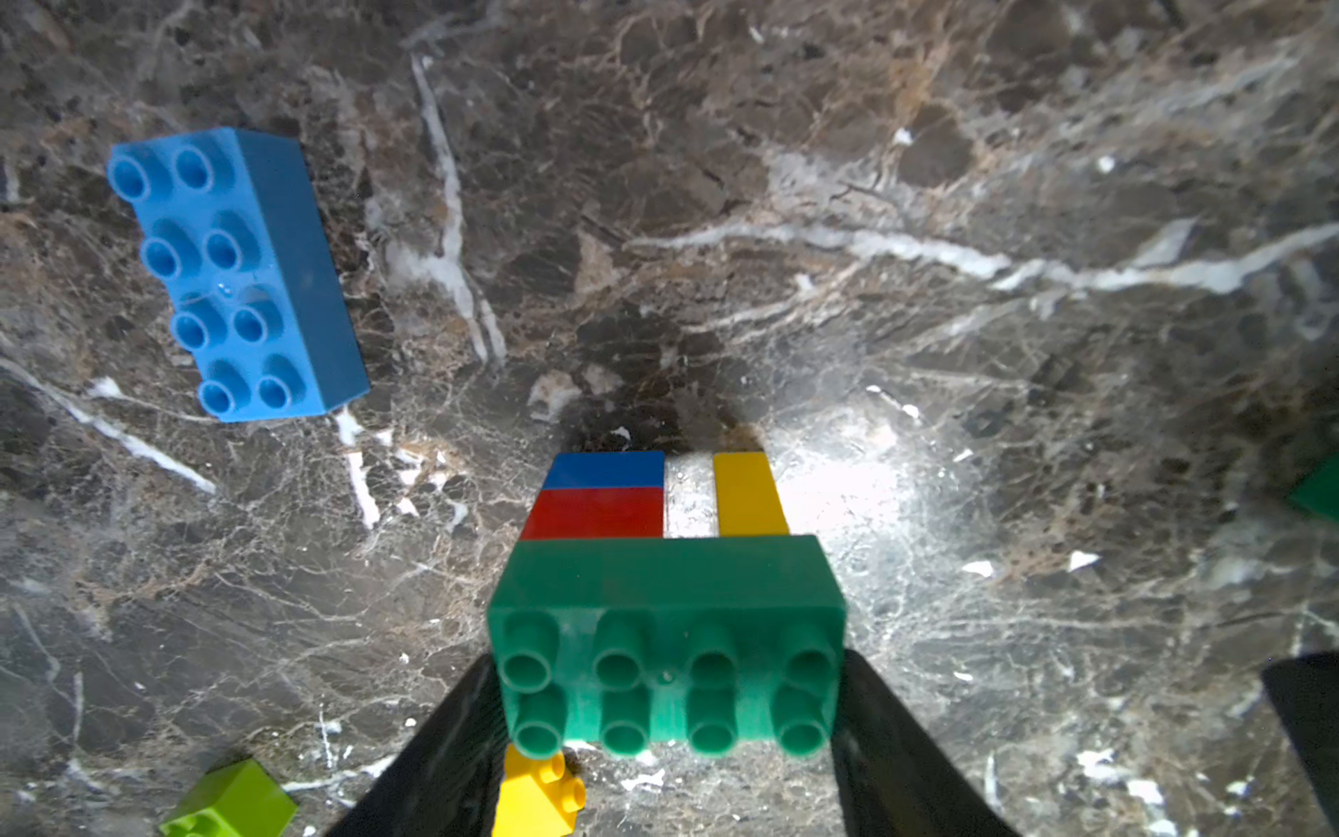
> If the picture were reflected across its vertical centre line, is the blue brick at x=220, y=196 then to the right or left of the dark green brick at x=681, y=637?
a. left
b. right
b.
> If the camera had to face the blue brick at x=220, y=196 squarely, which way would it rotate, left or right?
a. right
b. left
b.
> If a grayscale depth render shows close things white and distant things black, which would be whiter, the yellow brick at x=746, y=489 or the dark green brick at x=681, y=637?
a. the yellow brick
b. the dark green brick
b.
